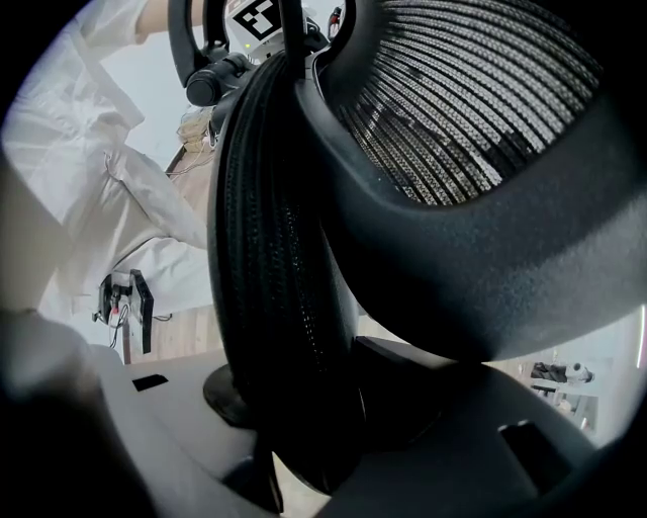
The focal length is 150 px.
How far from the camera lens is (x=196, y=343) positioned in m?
0.819
